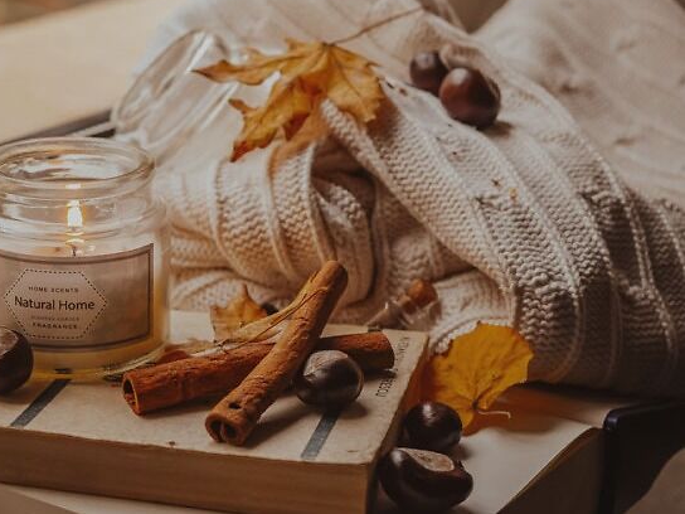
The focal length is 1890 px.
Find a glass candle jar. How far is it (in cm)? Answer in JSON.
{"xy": [69, 253], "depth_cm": 71.1}
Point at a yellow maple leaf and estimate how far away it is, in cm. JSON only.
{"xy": [300, 88], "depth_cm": 81.0}
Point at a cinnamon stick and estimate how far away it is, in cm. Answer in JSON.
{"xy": [233, 371], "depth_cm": 70.7}
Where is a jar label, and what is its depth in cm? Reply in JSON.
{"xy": [66, 296], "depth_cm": 70.9}
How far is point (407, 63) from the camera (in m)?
0.885
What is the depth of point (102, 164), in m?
0.754
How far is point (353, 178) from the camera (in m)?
0.817
